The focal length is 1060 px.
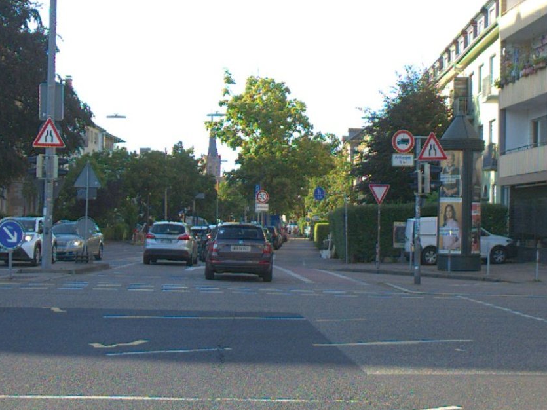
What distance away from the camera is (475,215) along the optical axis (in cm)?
3683

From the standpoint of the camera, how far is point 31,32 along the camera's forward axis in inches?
2435

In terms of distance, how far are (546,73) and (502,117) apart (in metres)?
6.17

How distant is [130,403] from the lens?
7941 millimetres

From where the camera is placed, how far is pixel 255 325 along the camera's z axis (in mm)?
14116

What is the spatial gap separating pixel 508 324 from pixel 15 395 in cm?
864

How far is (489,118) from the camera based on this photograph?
51.7m

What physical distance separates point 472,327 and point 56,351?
5.99 m

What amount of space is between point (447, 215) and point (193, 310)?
21.7 meters

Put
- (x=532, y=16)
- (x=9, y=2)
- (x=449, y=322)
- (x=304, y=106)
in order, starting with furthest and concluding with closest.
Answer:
(x=304, y=106), (x=9, y=2), (x=532, y=16), (x=449, y=322)

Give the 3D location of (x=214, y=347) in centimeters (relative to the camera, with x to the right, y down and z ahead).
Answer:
(-65, 149, 1159)

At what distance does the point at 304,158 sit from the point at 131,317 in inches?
1908

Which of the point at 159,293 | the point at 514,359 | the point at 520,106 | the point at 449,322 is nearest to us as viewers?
the point at 514,359

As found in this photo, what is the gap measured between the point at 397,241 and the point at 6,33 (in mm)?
26367

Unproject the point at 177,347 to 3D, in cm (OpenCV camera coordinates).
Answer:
(-107, 151, 1181)

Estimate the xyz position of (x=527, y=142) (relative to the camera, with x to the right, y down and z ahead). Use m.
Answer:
(10.87, -2.56, 45.25)

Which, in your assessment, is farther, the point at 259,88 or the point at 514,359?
the point at 259,88

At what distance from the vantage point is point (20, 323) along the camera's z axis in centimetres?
1373

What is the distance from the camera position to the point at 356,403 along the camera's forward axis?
8.21m

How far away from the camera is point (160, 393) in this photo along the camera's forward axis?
8.53m

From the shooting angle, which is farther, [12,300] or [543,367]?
[12,300]

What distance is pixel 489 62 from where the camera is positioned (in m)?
51.8

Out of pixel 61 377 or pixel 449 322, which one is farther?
pixel 449 322
